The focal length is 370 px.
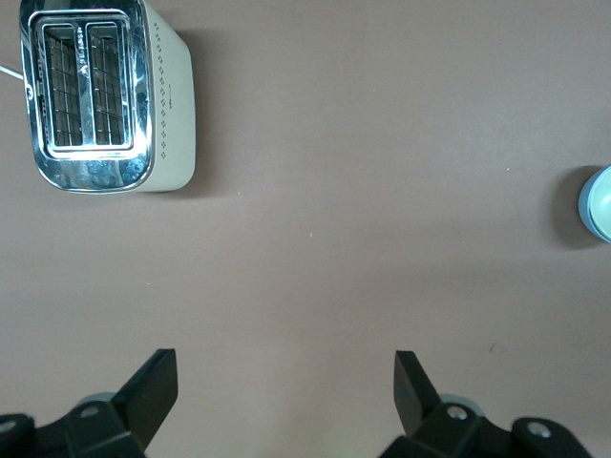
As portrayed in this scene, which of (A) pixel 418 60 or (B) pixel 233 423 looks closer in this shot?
(A) pixel 418 60

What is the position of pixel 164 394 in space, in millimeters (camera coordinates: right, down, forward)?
(-55, 62, 141)

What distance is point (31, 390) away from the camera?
26.80 inches

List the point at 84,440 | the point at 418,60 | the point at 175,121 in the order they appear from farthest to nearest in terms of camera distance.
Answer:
the point at 418,60 → the point at 175,121 → the point at 84,440

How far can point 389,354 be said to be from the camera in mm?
649

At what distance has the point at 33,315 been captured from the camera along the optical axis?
66.2cm

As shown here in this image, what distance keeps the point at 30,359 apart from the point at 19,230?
238 millimetres

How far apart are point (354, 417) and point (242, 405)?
0.675 ft

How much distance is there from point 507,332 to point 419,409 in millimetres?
619

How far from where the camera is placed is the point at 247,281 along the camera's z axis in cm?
64.1

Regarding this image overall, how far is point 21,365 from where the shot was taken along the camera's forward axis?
0.675 metres

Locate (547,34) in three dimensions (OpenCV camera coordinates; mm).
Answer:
(375, -311, 575)

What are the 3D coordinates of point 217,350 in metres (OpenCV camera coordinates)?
(-0.163, 0.210, 0.659)

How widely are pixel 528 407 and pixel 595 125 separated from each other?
0.494m

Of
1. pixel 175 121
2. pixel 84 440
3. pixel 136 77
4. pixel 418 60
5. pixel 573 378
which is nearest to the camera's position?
pixel 84 440

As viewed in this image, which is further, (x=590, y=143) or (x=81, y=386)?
(x=81, y=386)

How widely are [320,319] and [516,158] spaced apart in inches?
16.62

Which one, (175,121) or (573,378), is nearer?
(175,121)

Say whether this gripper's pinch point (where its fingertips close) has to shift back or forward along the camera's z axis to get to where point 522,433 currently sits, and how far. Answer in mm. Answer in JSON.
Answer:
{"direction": "back", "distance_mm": 70}

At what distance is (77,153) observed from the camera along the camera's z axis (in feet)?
1.487

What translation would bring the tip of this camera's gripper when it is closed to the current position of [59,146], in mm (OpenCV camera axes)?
(-299, -170, 291)

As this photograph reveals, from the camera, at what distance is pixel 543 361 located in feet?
2.106

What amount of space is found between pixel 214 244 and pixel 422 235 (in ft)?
1.159

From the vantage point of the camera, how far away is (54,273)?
651 millimetres

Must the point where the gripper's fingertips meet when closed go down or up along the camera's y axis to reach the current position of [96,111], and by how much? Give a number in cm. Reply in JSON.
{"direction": "up", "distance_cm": 21.4}

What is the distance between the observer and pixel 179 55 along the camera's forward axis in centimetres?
53.1

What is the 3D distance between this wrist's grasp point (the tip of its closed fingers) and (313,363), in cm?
52.1
